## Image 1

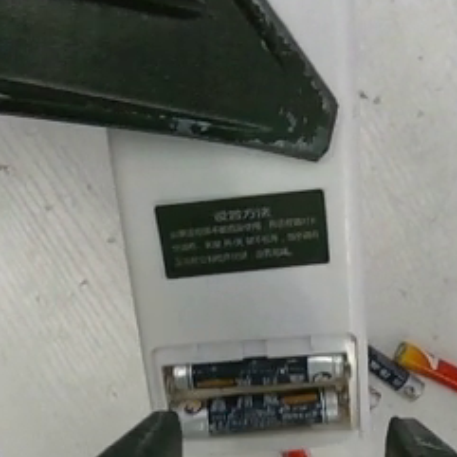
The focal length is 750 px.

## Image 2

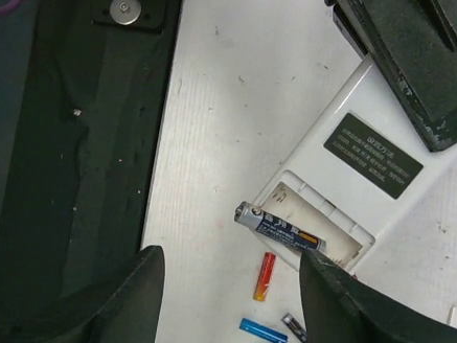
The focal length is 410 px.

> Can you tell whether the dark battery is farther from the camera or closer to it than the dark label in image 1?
Farther.
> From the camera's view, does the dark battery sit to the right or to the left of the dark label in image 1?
Right.
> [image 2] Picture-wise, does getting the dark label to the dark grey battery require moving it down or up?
Down.
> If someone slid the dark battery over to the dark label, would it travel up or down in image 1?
Up.
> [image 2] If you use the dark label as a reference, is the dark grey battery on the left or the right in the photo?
Left.
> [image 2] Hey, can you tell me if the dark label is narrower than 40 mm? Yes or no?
Yes.
